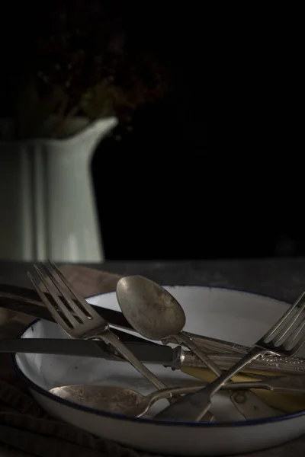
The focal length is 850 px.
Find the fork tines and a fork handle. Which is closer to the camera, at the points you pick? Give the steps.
Fork tines: pixel (65, 298), depth ≈ 70.0 cm
Fork handle: pixel (204, 394), depth ≈ 58.9 cm
Compare the depths: 58.9 < 70.0
Closer: fork handle
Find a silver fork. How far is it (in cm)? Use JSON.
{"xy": [82, 317], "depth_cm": 68.7}
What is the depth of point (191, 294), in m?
0.81
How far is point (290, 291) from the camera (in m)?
0.99
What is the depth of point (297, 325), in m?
0.68
